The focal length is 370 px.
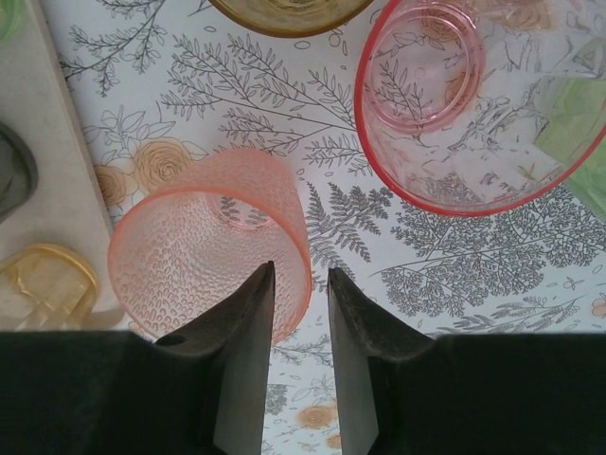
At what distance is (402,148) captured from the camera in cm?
21.3

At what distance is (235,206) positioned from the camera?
9.11 inches

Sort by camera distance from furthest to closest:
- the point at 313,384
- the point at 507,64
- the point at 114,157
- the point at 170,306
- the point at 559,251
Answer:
the point at 313,384 > the point at 559,251 > the point at 114,157 > the point at 507,64 > the point at 170,306

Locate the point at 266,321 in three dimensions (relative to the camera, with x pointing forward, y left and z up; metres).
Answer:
(0.115, 0.012, -0.030)

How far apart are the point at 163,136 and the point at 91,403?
0.204 metres

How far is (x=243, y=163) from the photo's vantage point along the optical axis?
0.182m

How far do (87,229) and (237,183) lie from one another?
0.478ft

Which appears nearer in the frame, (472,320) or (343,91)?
(343,91)

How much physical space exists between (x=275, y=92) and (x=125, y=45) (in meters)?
0.081

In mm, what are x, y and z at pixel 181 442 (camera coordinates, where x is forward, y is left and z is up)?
(49, 17, -29)

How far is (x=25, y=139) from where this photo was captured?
0.694 ft

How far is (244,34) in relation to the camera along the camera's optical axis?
0.189 m

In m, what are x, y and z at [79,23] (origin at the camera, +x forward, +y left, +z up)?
(0.188, 0.115, 0.103)

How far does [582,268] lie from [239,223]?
23.0 centimetres

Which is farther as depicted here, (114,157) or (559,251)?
(559,251)

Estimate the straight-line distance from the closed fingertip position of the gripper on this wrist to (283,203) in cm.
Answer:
3.3

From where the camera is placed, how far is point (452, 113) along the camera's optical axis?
0.204 meters

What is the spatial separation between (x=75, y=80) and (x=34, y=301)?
0.124 meters

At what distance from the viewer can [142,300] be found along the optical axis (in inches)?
5.96

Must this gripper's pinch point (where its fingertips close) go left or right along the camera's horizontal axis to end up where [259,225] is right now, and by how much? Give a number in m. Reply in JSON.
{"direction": "left", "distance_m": 0.027}

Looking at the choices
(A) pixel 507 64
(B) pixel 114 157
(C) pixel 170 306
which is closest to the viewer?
(C) pixel 170 306

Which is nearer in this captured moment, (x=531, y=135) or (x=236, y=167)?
(x=236, y=167)

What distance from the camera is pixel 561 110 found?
7.95 inches

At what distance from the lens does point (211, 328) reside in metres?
0.083

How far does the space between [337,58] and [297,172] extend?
0.066 metres

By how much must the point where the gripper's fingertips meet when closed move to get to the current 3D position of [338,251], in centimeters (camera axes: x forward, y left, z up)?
(9.6, -2.4, 0.2)

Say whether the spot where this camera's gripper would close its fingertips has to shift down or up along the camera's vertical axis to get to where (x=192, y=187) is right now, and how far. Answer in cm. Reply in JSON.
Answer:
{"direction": "up", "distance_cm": 3.3}
